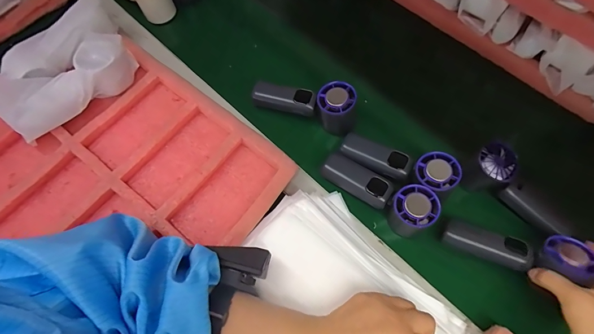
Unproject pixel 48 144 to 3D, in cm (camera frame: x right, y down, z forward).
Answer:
(-33.6, -3.0, 44.2)

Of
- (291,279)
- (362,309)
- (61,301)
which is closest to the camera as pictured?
(61,301)

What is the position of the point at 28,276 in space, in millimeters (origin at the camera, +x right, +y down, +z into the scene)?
(-226, 92, 274)

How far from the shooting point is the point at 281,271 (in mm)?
361

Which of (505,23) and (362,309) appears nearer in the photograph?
(362,309)

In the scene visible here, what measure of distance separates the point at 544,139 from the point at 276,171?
1.753 feet

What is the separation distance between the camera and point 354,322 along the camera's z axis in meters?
0.299

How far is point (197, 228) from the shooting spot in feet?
1.339

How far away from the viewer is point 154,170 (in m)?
0.438

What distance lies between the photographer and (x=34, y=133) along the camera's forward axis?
1.374 ft

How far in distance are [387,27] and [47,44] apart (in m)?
0.565

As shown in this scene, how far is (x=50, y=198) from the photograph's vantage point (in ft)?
1.384

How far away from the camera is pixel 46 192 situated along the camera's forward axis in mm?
422

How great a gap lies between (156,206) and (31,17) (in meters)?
0.431

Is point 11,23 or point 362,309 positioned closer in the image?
point 362,309

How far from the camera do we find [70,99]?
1.400 ft

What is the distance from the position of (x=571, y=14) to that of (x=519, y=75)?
3.80 inches

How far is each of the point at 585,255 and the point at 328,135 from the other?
0.348 m

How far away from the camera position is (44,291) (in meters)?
0.262

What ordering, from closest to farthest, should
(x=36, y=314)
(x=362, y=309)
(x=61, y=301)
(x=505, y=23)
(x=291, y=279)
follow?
(x=36, y=314) < (x=61, y=301) < (x=362, y=309) < (x=291, y=279) < (x=505, y=23)

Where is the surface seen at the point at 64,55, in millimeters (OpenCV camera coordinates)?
(-325, -156, 456)

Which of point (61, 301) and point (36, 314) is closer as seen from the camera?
point (36, 314)

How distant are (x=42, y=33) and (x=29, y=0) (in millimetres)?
156
